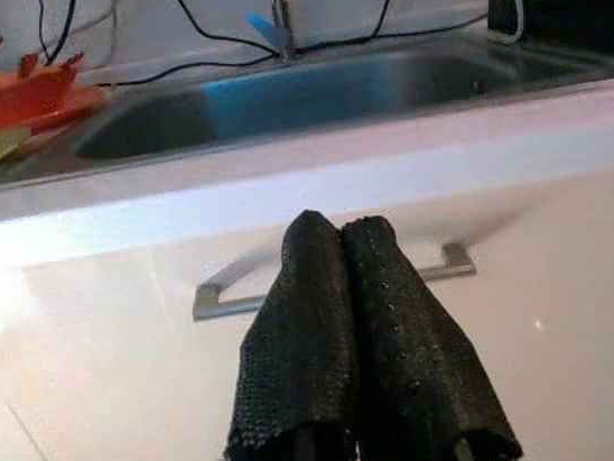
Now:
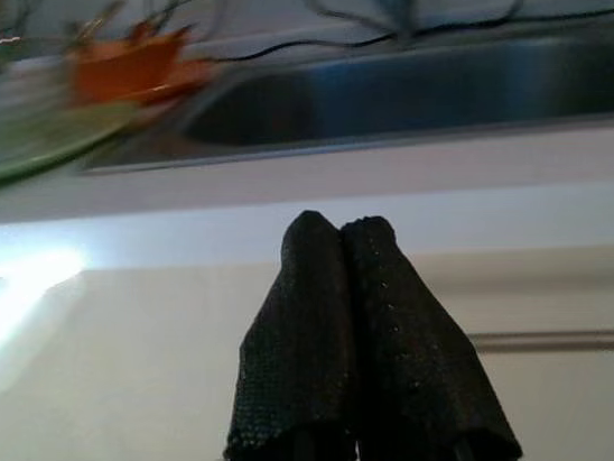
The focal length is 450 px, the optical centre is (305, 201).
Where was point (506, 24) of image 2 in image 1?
[373, 40]
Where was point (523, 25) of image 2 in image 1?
[387, 41]
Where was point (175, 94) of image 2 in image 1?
[70, 119]
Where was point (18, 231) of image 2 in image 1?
out of view
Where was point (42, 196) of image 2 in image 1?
out of view
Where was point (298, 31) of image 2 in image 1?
[190, 55]
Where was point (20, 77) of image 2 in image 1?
out of view
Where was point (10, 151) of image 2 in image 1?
out of view
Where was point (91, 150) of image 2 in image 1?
out of view
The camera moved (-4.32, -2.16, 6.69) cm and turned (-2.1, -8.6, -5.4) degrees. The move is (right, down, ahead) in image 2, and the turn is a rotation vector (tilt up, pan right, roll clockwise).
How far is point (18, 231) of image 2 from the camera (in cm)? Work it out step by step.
Match in image 1: out of view, so can't triangulate
Depth by eye ≈ 25.3 cm
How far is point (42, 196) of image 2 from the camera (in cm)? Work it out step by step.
Match in image 1: out of view, so can't triangulate
Depth by eye ≈ 28.4 cm
